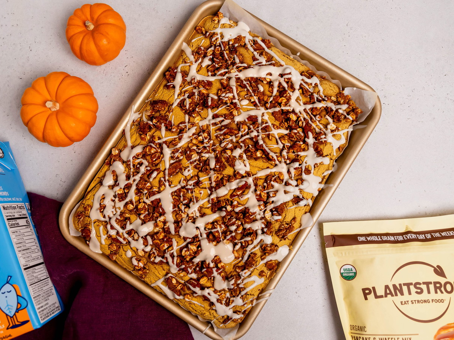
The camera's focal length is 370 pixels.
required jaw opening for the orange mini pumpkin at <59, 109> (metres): 0.09
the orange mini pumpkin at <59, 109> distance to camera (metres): 0.43
